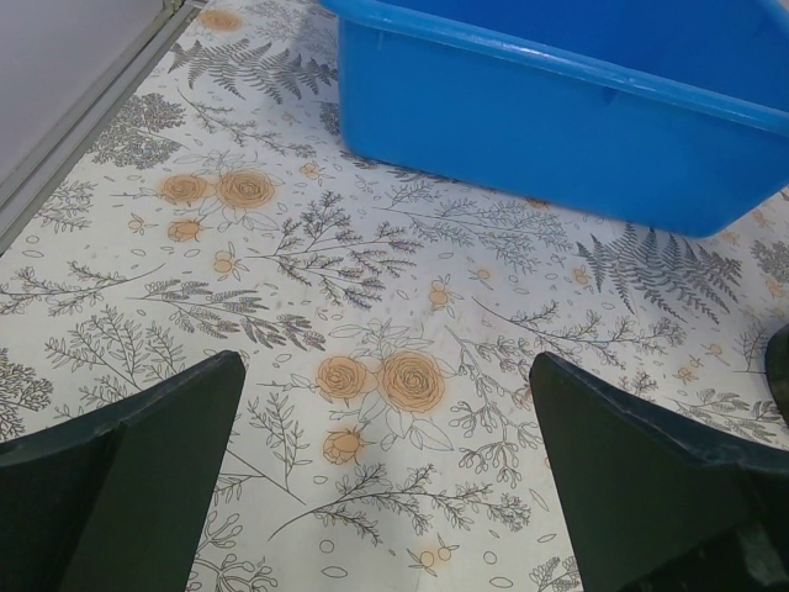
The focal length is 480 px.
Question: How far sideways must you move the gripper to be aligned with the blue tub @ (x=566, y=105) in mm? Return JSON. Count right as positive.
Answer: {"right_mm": 113}

